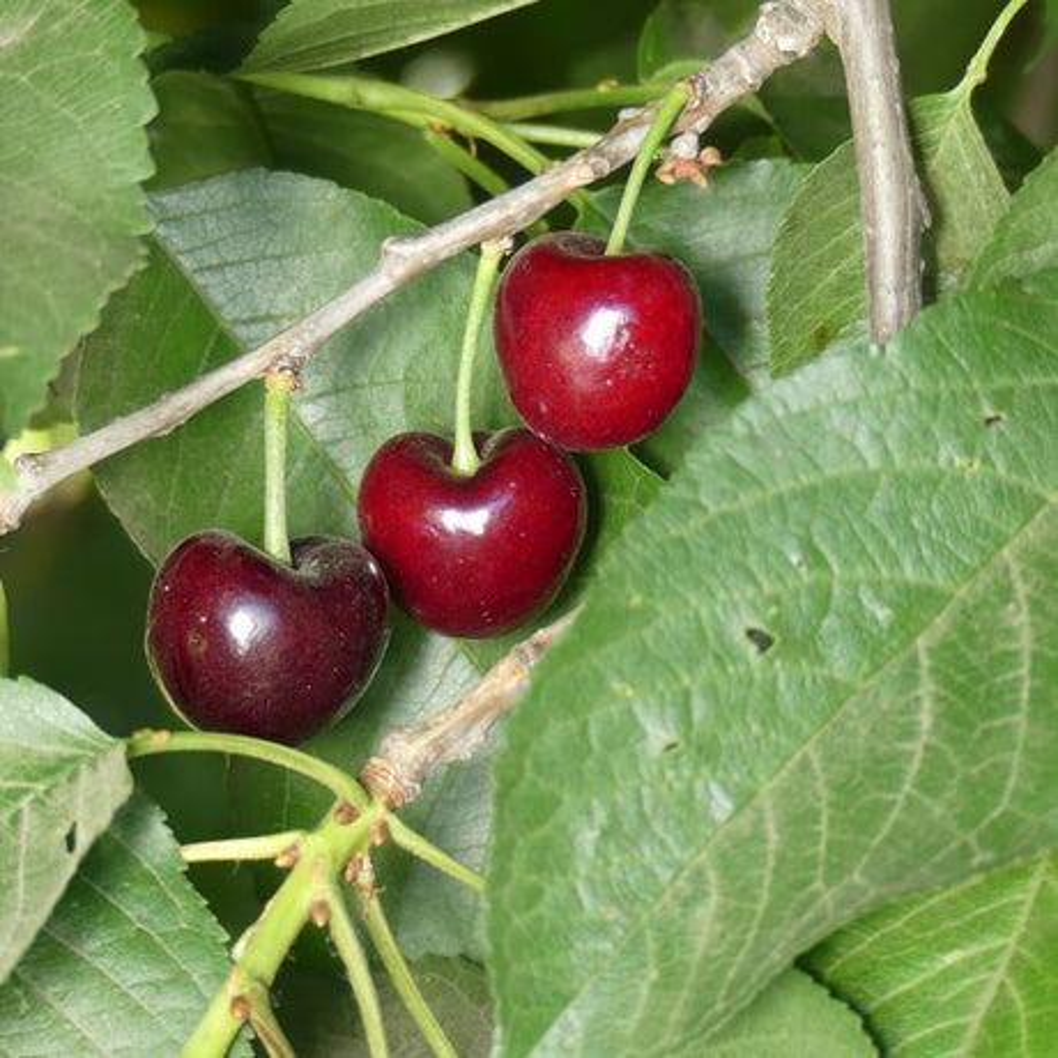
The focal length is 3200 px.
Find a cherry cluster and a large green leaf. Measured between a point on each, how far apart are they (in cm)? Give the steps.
Cherry cluster: at (433, 509), depth ≈ 31.9 cm
Large green leaf: at (334, 435), depth ≈ 34.9 cm
Offset across the image ≈ 1.4 cm
Depth offset = 34.9 − 31.9 = 3.0 cm
Total distance = √(offset across the image² + depth offset²) = √(1.4² + 3.0²) = 3.3 cm
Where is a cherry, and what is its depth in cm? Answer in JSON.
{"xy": [265, 633], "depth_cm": 31.2}
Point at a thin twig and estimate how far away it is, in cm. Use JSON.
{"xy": [456, 723], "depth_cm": 31.3}
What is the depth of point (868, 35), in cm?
31.4
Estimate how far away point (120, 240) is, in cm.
28.2
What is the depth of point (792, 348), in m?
0.34
